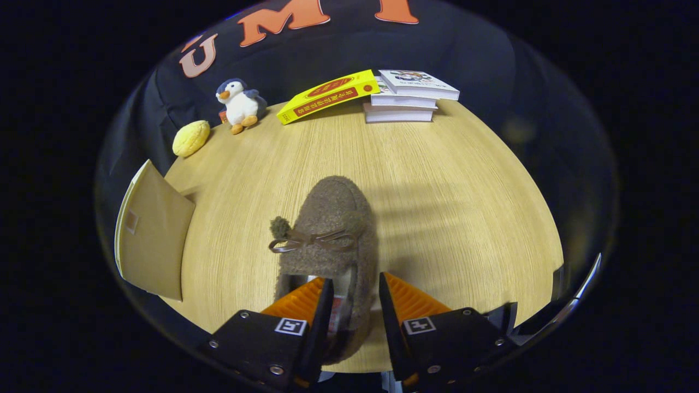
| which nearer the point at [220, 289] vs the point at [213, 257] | point at [220, 289] |
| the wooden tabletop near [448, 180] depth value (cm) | 26 |
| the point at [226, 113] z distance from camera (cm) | 39 |
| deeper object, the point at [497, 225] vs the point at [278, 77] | point at [278, 77] |
